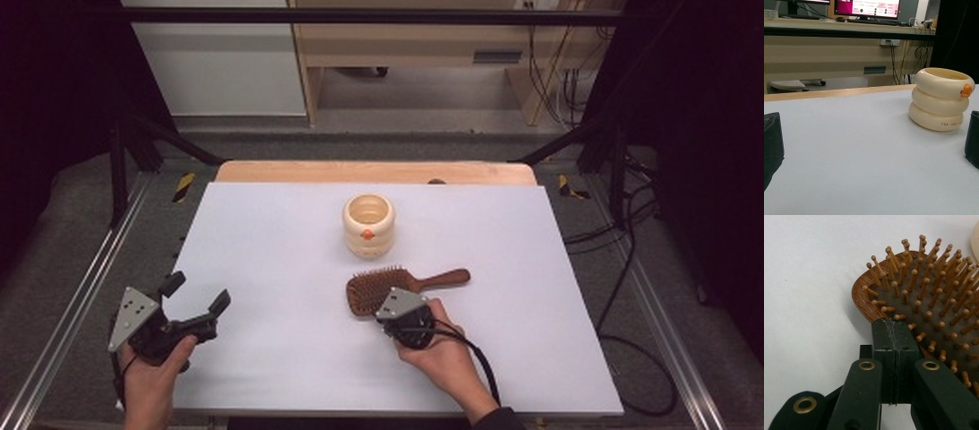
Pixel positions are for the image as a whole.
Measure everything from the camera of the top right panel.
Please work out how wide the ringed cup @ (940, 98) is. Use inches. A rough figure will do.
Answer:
My estimate is 4 in.
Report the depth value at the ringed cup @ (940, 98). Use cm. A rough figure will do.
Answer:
About 33 cm from the camera.
